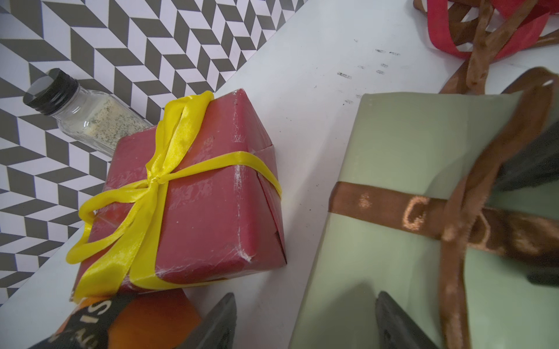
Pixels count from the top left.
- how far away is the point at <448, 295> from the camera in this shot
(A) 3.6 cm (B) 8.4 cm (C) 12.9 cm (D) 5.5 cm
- B
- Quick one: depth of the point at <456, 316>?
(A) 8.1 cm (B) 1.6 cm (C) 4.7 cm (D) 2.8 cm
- A
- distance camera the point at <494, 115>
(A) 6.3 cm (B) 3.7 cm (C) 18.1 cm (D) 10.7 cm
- D
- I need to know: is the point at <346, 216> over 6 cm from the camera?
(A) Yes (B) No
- A
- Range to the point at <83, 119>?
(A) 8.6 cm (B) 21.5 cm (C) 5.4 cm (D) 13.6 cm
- B
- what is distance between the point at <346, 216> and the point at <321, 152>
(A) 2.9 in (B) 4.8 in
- B
